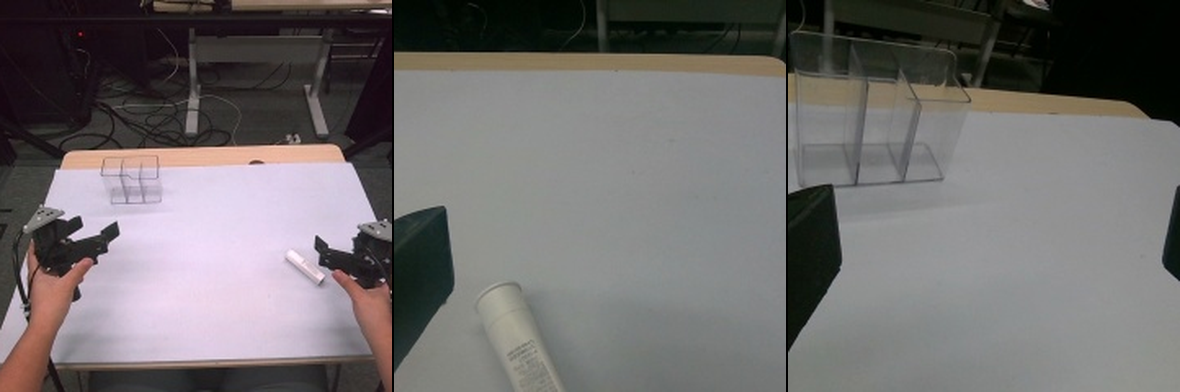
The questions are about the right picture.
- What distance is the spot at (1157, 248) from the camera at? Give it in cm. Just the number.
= 36.5
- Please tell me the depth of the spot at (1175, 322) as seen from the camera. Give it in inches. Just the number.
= 11.8
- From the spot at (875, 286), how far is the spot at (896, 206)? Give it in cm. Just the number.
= 7.8
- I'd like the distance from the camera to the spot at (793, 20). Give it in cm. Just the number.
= 161.0
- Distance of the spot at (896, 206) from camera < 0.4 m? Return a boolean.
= true
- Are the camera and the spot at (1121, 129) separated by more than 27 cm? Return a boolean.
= true
